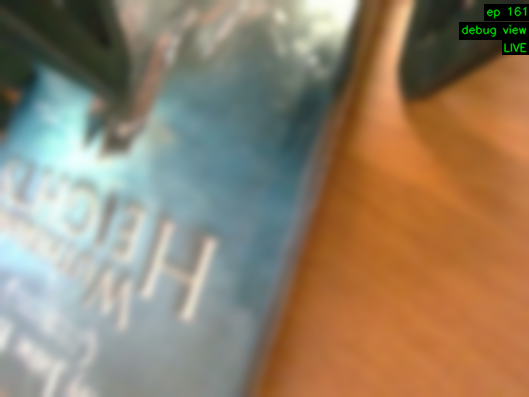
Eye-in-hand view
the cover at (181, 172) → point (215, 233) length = 23 millimeters
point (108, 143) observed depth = 113 millimeters
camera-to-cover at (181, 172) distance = 97 millimeters
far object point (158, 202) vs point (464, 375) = point (158, 202)
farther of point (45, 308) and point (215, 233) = point (45, 308)
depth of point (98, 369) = 96 millimeters
